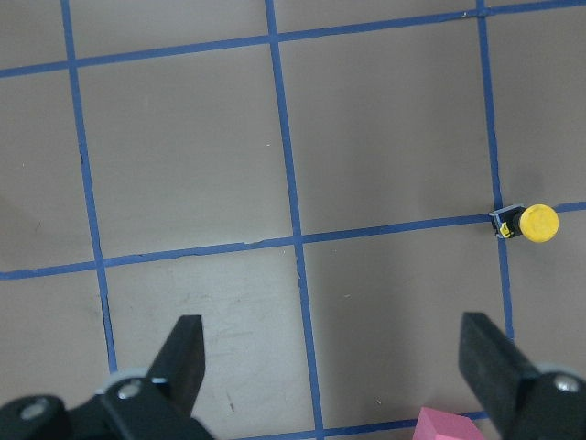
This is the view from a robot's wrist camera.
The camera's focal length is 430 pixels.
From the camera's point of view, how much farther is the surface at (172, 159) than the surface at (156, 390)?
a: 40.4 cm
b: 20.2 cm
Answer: a
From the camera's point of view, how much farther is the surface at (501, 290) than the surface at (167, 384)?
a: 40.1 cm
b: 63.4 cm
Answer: a
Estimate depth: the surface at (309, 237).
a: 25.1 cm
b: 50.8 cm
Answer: b
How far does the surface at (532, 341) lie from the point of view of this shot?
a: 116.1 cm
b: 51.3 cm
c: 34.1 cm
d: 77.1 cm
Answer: b
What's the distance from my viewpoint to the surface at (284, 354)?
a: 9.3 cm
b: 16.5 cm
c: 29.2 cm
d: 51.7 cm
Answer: d
